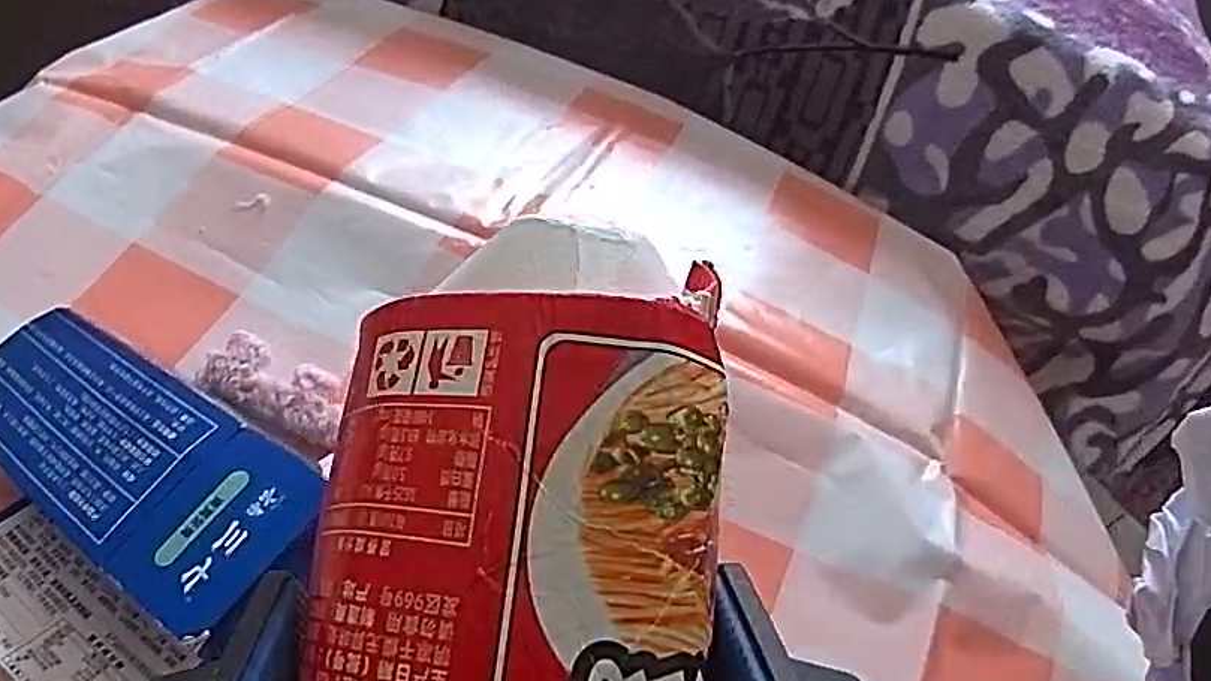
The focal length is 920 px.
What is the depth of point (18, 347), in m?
0.275
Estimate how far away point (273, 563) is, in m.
0.208
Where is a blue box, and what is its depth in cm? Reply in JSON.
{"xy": [168, 494], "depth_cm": 22.4}
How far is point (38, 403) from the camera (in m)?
0.257
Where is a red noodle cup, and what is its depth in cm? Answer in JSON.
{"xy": [509, 615], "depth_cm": 9.5}
